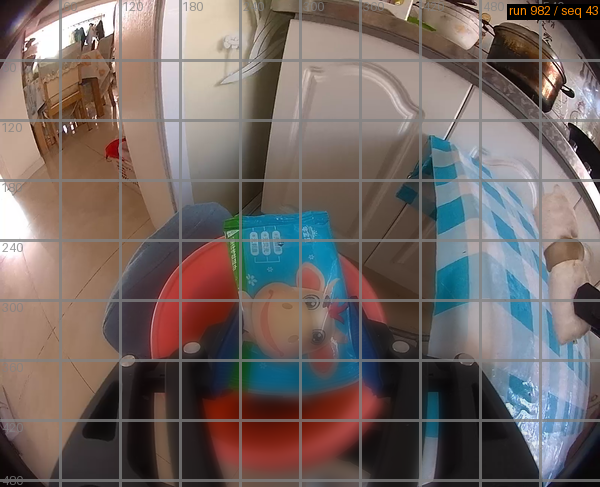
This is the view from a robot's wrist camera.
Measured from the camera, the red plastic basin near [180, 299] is 19.7 cm away.
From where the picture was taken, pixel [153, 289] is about 22.5 cm away.
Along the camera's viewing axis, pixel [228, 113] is 49.4 cm out.
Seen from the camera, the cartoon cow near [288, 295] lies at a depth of 12.1 cm.
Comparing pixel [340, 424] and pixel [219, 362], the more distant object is pixel [340, 424].
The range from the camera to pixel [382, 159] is 47.8 cm.
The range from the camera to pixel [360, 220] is 63.0 cm.
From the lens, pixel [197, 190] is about 56.3 cm away.
